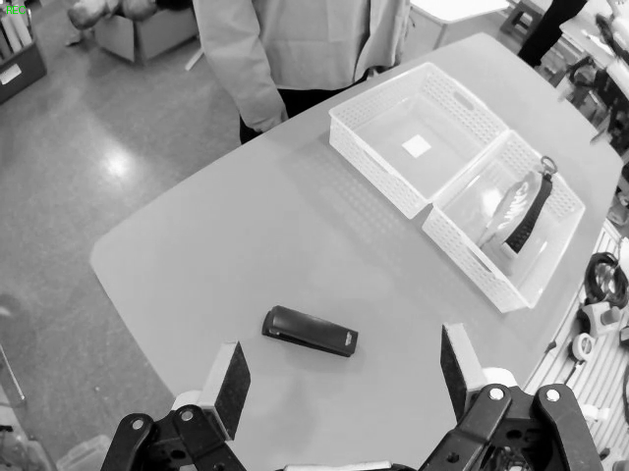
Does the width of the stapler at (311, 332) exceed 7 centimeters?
No
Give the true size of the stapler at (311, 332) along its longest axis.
I'd guess 11.7 centimeters.
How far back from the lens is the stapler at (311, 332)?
I'd say 41.3 centimeters.
